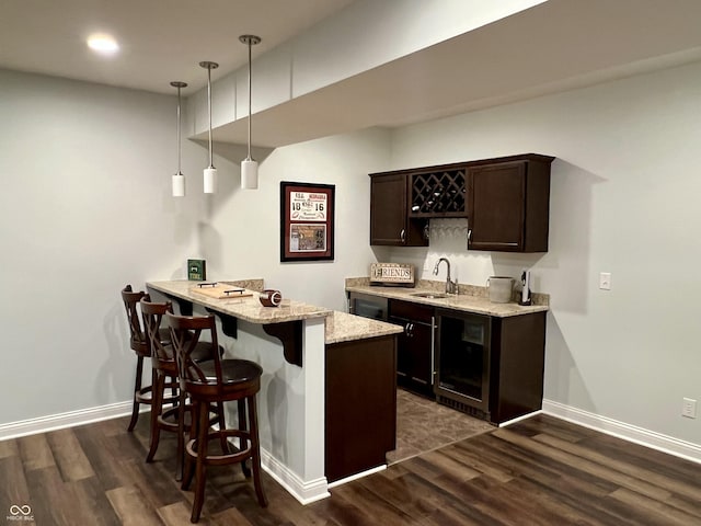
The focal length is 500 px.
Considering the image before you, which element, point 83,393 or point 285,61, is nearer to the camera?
point 285,61

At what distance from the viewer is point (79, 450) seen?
3371mm

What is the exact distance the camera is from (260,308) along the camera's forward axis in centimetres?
280

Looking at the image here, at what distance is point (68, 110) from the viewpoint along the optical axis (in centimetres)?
371

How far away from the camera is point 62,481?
2.95m

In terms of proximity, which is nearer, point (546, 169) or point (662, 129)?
point (662, 129)

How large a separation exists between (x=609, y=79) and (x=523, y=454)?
2.75 metres

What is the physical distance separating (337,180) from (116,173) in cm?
214

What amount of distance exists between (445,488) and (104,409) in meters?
2.71

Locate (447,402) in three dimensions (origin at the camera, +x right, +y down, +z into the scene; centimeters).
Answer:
(83, 119, 427)

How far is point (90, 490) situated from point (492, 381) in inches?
110

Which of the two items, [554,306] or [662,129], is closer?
[662,129]

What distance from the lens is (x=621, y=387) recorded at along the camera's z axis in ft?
12.1

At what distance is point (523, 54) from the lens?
6.66ft

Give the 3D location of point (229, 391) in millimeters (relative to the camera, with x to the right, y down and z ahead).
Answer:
(-619, 659, 2566)

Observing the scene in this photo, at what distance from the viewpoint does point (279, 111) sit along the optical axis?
3111 mm

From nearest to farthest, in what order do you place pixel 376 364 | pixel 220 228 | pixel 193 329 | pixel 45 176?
pixel 193 329, pixel 376 364, pixel 45 176, pixel 220 228

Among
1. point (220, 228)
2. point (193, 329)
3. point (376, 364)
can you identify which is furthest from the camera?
point (220, 228)

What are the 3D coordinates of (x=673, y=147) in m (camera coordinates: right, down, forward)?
(2.18, -0.78, 3.39)

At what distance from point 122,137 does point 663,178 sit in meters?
3.99

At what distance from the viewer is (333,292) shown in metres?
5.23

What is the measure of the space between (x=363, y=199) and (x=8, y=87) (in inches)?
127

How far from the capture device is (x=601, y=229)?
3795mm
